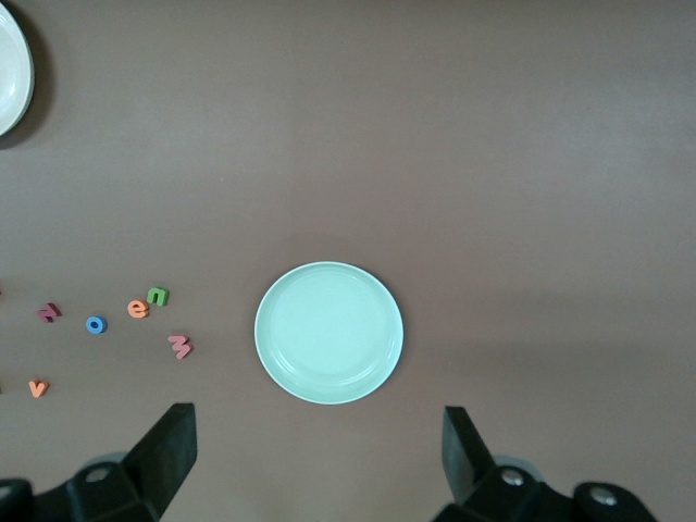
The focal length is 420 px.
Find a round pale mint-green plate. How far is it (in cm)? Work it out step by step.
Pixel: (330, 325)
Edge pixels: (256, 318), (401, 347)
Apparent span = √((401 − 256)² + (347 − 318)²) = 148 px
Real span ≈ 19.8 cm
Depth = focal length × real span / apparent span = 420 × 19.8 / 148 = 56.2 cm
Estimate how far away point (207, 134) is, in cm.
55.2
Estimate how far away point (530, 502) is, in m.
0.096
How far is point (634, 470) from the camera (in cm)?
58.9
